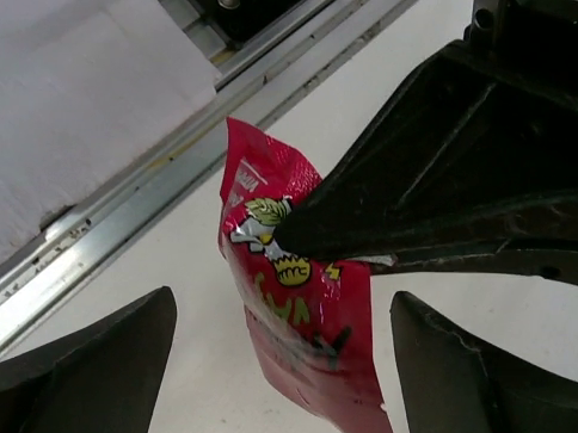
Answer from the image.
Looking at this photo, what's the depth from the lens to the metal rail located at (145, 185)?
Approximately 34.5 cm.
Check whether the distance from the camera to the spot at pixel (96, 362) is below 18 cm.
Yes
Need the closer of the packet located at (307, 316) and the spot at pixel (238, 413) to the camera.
The packet located at (307, 316) is closer.
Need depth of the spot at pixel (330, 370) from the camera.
It's 12.4 cm away.
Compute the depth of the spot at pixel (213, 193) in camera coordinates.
35.7 cm, roughly.
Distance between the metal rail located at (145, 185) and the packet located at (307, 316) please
approx 25.0 cm
